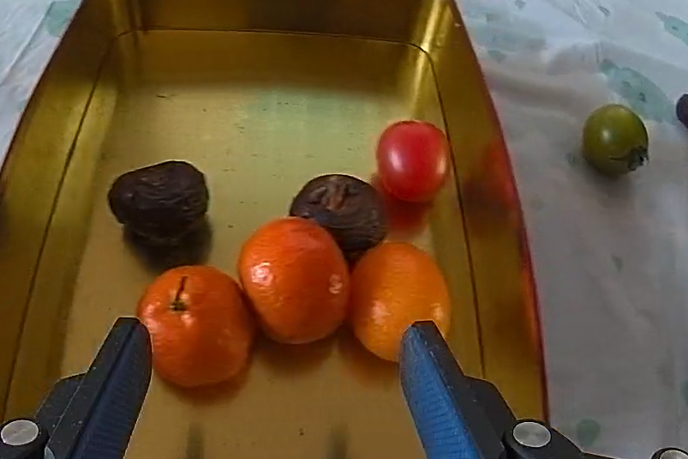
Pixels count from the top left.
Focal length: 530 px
Which way the dark wrinkled fruit @ column 344, row 204 moves to reach the green tomato @ column 615, row 135, left or right in the image: right.
Which way the gold tin tray @ column 268, row 73 moves to reach the green tomato @ column 615, row 135, left or right in the image: right.
In the frame, the red tomato @ column 410, row 154 relative to the gold tin tray @ column 268, row 73 is on the right.
The dark wrinkled fruit @ column 344, row 204 is the target; the vertical direction the green tomato @ column 615, row 135 needs to travel in the image is down.
